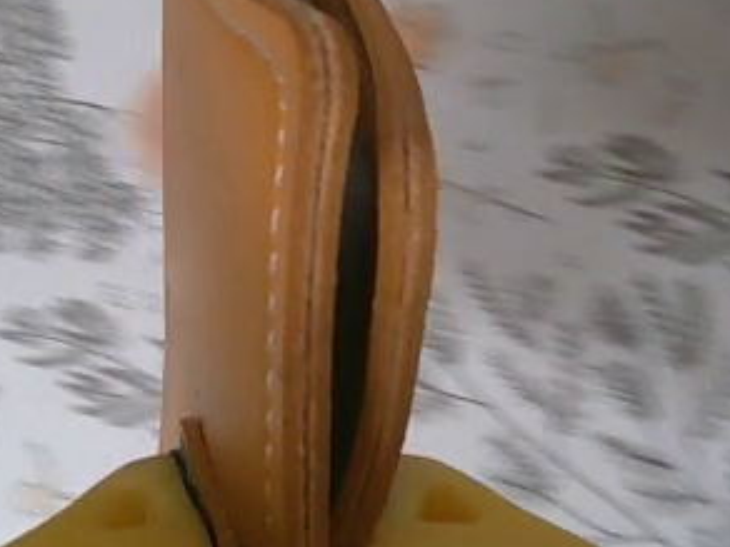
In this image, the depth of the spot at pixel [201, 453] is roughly 0.091m.
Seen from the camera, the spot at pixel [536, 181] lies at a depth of 0.242m.
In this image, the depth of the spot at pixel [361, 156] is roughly 0.072m.
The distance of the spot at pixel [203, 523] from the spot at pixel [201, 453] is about 0.011m.
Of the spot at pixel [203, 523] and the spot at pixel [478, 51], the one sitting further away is the spot at pixel [478, 51].
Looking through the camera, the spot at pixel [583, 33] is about 0.242m away.
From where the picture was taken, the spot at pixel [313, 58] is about 0.068m away.
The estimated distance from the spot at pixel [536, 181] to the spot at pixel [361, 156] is 0.176m.
